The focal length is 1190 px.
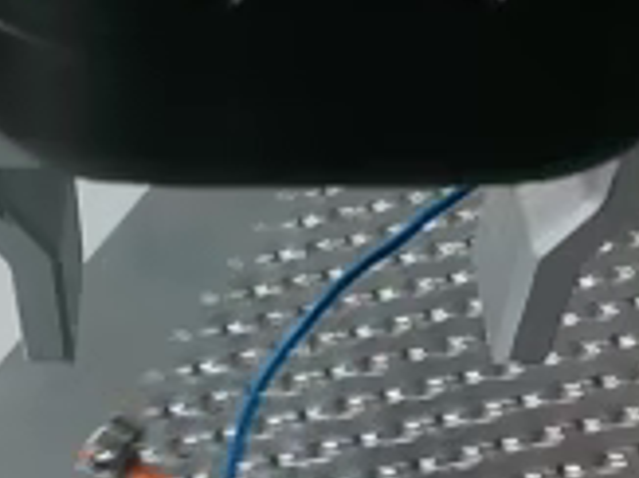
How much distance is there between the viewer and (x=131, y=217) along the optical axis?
44.8 centimetres

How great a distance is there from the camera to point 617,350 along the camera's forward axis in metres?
0.420

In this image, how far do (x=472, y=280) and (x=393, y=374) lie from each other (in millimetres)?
54

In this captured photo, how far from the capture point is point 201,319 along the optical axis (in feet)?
1.353

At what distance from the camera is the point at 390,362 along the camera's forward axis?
405 mm

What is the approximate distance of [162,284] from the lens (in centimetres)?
42.4

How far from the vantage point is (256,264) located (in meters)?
0.434

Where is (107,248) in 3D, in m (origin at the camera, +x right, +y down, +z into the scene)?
(-0.078, 0.004, 0.436)

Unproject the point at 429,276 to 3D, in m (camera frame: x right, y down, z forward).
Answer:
(0.039, 0.014, 0.437)

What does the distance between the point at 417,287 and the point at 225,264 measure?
70mm

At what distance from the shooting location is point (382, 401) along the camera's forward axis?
15.49 inches

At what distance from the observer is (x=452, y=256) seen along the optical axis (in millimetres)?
444

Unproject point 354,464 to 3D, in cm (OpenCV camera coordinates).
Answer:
(1.1, 7.1, 37.5)

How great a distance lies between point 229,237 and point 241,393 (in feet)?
0.244

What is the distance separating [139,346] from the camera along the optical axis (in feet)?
1.323

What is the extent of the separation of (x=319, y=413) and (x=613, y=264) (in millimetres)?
131
